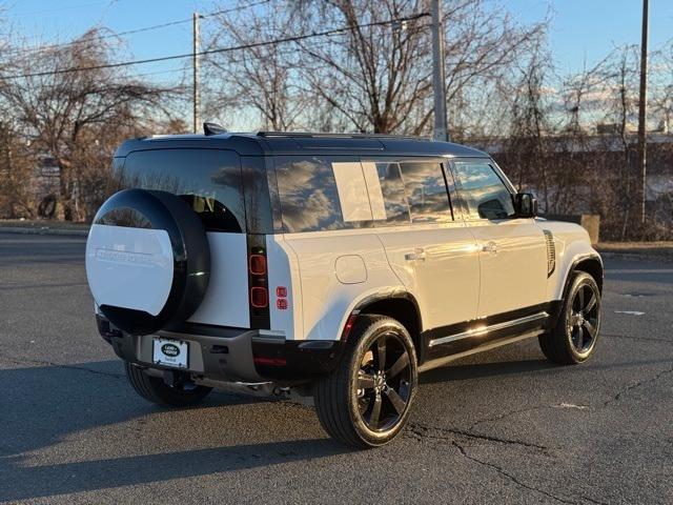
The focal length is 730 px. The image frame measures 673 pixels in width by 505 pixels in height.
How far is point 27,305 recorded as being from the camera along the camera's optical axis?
10.3 metres

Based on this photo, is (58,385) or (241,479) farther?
(58,385)

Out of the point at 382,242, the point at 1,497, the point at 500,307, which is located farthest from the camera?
the point at 500,307

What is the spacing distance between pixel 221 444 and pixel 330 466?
83 centimetres

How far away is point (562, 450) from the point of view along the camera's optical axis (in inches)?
181

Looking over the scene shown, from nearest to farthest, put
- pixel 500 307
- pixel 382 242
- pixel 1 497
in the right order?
pixel 1 497
pixel 382 242
pixel 500 307

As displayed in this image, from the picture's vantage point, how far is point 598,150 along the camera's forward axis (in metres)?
20.0

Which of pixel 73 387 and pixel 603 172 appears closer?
pixel 73 387

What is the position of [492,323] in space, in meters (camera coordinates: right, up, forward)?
(1.23, -0.56, 5.77)

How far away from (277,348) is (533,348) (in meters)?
4.00

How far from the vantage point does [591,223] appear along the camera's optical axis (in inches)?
728

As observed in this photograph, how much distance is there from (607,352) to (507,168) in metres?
14.1

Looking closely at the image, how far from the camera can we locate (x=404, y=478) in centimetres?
420

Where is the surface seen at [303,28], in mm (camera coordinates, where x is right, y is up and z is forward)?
(-1060, 7153, 23406)

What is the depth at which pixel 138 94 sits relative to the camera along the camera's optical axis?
33594 millimetres

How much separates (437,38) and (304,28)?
6.87 meters

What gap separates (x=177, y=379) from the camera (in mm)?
4816

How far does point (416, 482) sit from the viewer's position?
13.6ft

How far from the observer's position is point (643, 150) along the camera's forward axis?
19.1 m

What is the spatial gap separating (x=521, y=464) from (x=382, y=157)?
2.19 metres

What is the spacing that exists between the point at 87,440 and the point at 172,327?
110 centimetres

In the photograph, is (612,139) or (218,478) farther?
(612,139)

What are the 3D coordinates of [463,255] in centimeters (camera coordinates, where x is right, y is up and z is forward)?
(93, -2, 538)
